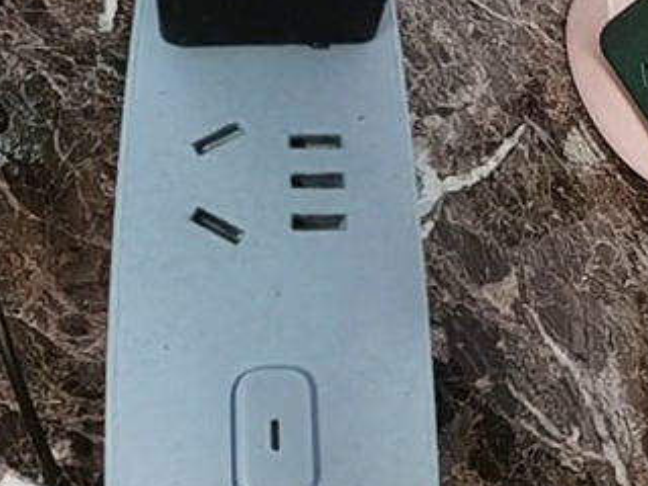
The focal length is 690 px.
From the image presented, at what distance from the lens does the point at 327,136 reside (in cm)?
10.1

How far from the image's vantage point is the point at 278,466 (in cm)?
8.4

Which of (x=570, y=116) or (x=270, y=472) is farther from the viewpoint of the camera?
(x=570, y=116)

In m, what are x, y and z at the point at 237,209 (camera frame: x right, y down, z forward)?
(-0.012, -0.005, 0.096)

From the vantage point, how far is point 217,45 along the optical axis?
4.08 inches

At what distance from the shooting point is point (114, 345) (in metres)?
0.088

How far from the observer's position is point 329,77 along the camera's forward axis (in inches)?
4.10

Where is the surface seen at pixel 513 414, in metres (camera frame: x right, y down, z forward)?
(0.059, 0.054, 0.209)

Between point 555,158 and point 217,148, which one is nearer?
point 217,148

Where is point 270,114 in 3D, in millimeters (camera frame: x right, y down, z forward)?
(-8, -19, 101)

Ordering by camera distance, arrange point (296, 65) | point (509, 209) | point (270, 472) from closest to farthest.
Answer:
point (270, 472), point (296, 65), point (509, 209)

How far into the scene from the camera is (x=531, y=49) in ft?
0.809

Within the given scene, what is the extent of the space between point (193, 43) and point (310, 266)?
3.9 centimetres

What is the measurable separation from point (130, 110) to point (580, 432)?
18.2 centimetres

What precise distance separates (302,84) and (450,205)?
0.407 ft

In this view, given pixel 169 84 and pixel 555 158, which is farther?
pixel 555 158

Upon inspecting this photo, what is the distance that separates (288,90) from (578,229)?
16.2 centimetres

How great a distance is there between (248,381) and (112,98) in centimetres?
13.2

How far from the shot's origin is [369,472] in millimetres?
86

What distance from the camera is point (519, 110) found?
23.7cm

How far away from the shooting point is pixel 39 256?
17.6cm

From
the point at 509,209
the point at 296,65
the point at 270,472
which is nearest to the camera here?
the point at 270,472

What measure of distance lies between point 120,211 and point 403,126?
0.043 meters
